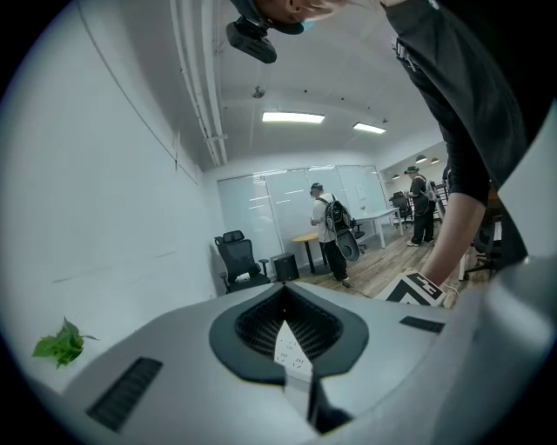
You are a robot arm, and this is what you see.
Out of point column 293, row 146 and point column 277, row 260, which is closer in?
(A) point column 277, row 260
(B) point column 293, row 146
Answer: (A) point column 277, row 260
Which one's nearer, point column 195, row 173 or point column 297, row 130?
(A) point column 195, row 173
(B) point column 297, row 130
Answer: (A) point column 195, row 173
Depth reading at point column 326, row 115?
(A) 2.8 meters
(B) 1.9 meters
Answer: (A) 2.8 meters
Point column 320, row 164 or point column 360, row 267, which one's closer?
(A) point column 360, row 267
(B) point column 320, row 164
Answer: (A) point column 360, row 267
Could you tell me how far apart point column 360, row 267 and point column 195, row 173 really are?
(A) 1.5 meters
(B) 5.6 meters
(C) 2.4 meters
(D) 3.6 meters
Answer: (D) 3.6 meters
